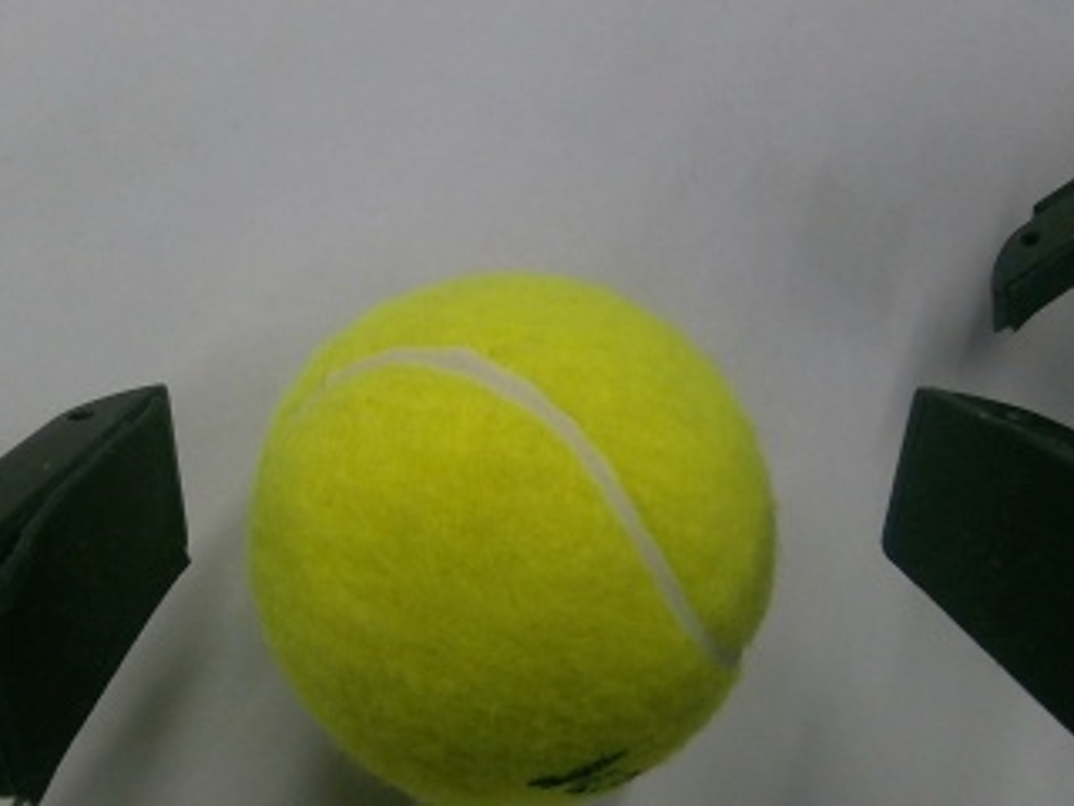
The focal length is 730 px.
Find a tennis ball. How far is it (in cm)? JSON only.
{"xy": [511, 522], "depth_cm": 6.9}
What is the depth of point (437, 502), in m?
0.070
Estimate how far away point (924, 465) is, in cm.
9.0
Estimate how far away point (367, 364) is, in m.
0.080
